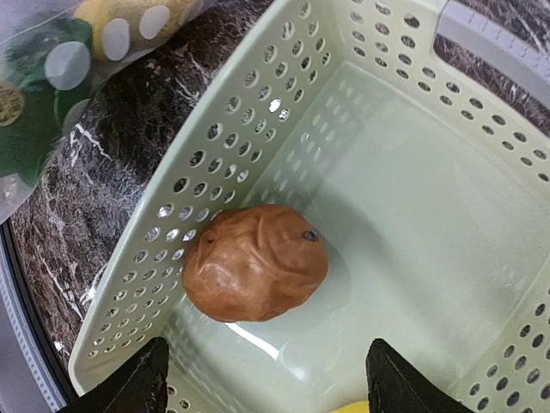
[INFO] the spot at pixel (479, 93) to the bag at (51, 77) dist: 23 centimetres
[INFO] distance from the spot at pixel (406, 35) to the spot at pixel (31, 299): 48 centimetres
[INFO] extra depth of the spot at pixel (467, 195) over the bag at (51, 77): 2 centimetres
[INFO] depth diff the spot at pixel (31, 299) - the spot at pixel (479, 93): 19 centimetres
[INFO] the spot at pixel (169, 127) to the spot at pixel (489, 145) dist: 23 centimetres
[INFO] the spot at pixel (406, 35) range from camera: 11 centimetres
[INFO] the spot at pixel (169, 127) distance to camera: 23 centimetres
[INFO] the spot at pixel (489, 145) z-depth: 14 centimetres
